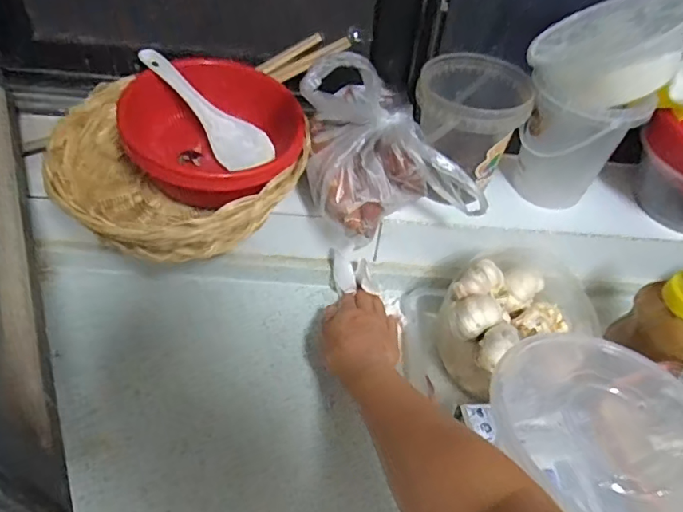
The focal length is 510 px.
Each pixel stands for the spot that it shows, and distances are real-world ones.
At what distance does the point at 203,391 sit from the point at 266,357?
0.07m

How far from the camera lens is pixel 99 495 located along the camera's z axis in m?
0.47

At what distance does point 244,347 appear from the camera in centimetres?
57.3

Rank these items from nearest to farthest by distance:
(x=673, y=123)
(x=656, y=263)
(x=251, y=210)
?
(x=251, y=210)
(x=673, y=123)
(x=656, y=263)

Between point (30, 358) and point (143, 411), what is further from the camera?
point (143, 411)

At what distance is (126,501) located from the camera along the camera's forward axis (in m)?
0.47

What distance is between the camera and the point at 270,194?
0.48m

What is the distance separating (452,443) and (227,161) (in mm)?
362

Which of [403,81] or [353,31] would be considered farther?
[403,81]

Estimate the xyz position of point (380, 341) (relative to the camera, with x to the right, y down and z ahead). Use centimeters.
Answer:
(3.9, 8.7, 51.7)

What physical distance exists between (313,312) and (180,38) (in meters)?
0.38

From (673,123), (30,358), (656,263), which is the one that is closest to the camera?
(30,358)

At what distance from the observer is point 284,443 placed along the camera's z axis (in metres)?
0.51

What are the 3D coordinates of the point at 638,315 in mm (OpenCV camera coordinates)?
(319, 64, 549)

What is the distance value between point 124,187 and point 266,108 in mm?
177

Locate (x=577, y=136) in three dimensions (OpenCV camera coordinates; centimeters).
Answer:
(23.9, -12.1, 51.9)

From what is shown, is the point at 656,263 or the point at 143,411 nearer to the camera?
the point at 143,411

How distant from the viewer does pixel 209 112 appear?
0.55m

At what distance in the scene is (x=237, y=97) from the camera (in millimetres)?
563

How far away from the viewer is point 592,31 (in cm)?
49.0

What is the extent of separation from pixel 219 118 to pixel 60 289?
279mm

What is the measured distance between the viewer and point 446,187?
0.51 m

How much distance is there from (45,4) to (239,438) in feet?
1.84
